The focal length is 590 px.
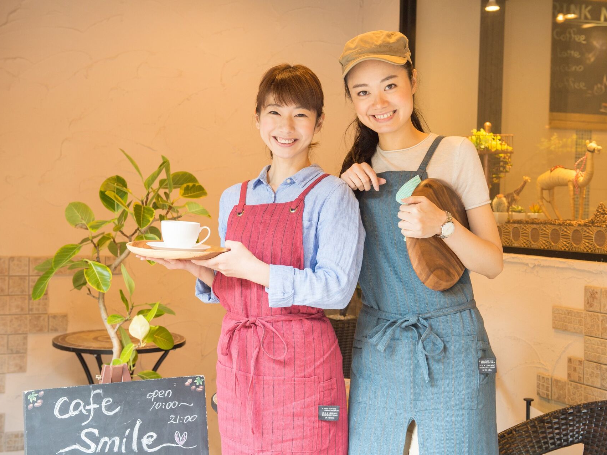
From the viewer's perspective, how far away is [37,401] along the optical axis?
4.15 feet

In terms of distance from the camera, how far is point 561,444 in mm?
1675

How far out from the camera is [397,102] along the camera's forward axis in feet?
4.47

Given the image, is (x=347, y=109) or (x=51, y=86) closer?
(x=51, y=86)

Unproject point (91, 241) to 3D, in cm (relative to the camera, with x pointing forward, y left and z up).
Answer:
(206, 74, -5)

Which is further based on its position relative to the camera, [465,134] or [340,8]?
[340,8]

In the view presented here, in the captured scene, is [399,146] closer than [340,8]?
Yes

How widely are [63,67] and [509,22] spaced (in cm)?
219

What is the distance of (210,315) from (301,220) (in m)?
2.14

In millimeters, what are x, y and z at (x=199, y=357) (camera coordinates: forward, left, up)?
(3301, 585, -733)

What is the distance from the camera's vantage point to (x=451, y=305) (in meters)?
1.29

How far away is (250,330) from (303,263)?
0.61ft

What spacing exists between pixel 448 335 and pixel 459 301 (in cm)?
8

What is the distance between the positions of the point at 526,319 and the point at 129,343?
1.57 m

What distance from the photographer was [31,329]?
114 inches

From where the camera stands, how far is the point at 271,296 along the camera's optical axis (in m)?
1.20

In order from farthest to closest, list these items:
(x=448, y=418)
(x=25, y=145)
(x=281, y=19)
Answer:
(x=281, y=19)
(x=25, y=145)
(x=448, y=418)

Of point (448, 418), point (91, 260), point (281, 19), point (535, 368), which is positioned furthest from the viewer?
point (281, 19)

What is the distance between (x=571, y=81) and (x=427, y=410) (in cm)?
170

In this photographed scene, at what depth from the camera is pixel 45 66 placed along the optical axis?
9.64ft

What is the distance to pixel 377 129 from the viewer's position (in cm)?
138

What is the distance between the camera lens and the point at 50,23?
9.69 feet

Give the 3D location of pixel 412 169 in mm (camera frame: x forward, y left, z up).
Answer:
(1374, -255, 136)
